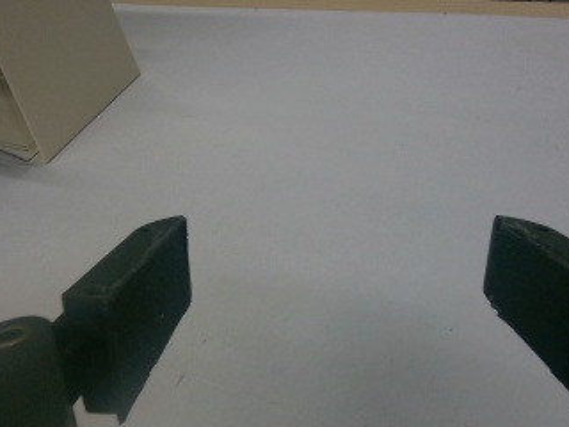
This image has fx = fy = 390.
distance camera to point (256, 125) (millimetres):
288
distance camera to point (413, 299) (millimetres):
182
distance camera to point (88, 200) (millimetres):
256
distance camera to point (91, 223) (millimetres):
241
